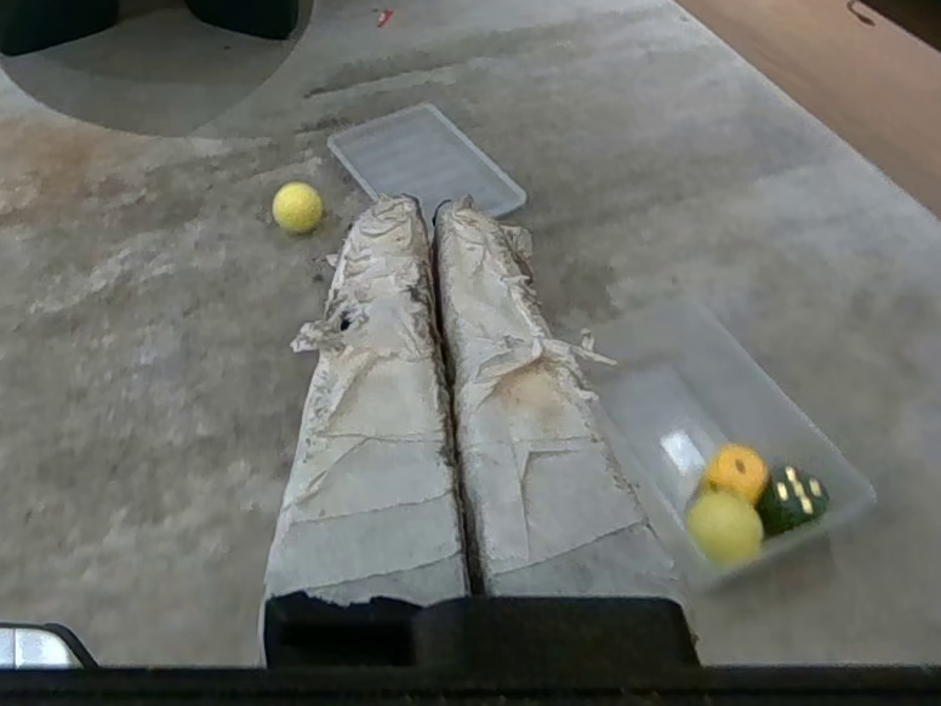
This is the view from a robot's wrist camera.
### Looking at the front of a transparency of this image, is the green die at (791, 504) on the left or right of the tennis ball? Return JSON.
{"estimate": "right"}

### Sweeping the green die at (791, 504) farther from the tennis ball: fingers go on which side of the green die at (791, 504), right or left, in the camera view? Return JSON.
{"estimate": "left"}

### When handing tools across in bottom-to-top image order, which of the green die at (791, 504) or the tennis ball passes over first? Return JSON.
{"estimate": "the green die"}

